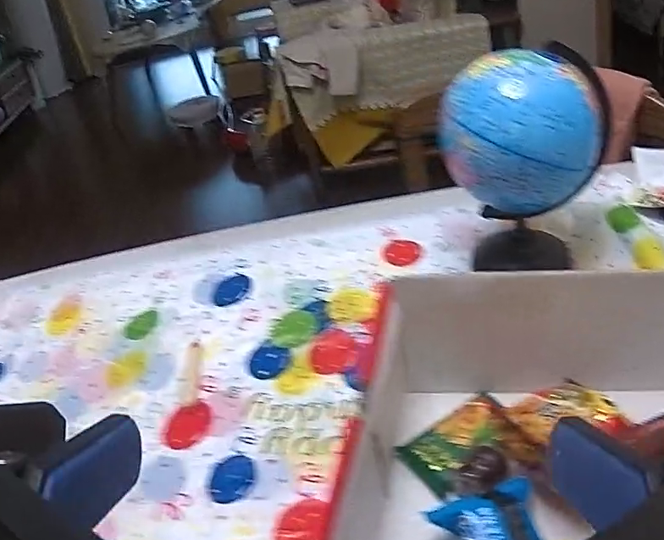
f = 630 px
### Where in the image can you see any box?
column 581, row 315

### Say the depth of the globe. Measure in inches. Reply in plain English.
Around 18.1 inches.

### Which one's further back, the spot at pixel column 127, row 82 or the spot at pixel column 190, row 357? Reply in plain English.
I'd go with the spot at pixel column 127, row 82.

